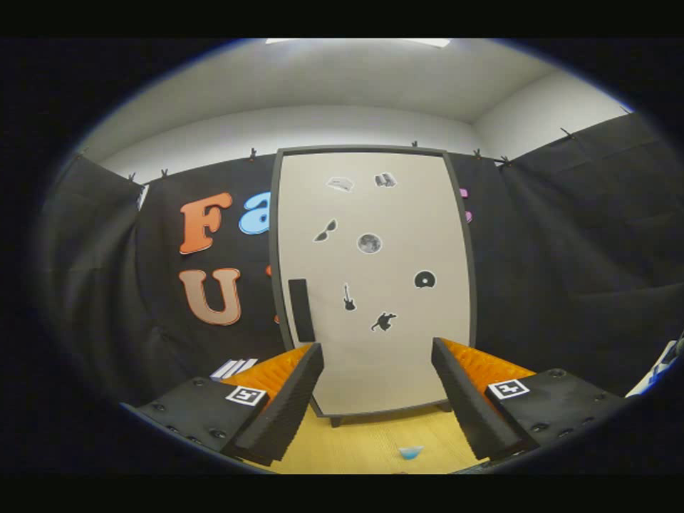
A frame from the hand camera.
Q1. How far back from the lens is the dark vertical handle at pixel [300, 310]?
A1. ~0.402 m

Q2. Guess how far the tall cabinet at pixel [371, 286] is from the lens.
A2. ~0.417 m

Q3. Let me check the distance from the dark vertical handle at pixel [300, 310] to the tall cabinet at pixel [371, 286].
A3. ~0.138 m

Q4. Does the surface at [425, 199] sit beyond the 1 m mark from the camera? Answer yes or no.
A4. no

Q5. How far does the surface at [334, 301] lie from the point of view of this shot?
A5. ~0.414 m

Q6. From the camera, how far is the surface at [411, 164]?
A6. ~0.445 m

